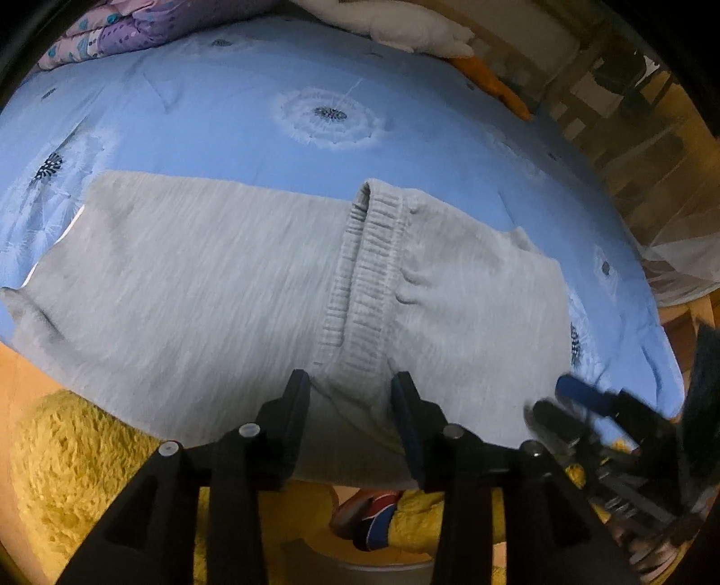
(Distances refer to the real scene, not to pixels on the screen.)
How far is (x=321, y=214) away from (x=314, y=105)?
0.631 feet

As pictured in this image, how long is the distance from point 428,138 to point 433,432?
0.346m

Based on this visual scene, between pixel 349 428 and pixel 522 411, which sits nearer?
pixel 349 428

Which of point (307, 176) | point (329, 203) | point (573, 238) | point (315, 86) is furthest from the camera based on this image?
point (573, 238)

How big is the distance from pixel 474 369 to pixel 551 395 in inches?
3.16

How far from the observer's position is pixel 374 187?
0.524 feet

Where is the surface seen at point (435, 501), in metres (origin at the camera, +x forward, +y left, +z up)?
(0.322, -0.128, -0.288)

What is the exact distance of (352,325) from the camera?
13.5cm

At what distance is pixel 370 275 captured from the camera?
0.478 ft

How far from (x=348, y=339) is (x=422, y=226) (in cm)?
9.0

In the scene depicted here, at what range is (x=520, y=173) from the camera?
367mm

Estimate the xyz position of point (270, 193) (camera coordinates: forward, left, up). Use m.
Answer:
(0.165, 0.052, 0.074)

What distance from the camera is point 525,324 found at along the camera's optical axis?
0.175 m

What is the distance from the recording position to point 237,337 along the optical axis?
125 millimetres

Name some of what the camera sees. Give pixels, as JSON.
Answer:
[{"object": "shaggy yellow rug", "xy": [76, 455]}]

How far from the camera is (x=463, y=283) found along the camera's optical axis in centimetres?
16.8

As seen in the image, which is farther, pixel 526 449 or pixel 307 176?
pixel 307 176

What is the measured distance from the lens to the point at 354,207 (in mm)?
170
